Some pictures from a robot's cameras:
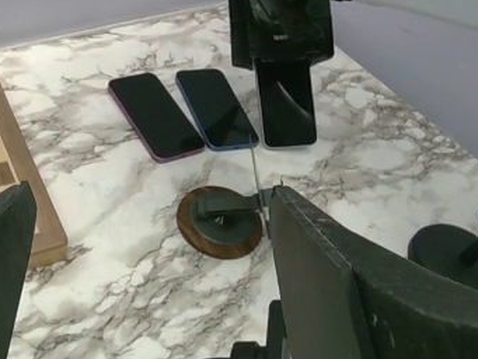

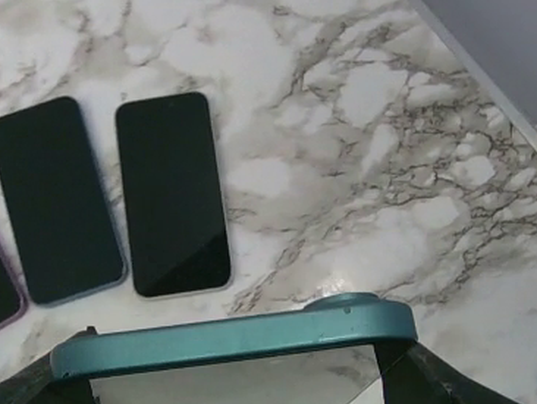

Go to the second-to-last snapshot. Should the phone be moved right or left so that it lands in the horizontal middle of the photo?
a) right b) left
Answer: a) right
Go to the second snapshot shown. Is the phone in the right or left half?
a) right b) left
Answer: b) left
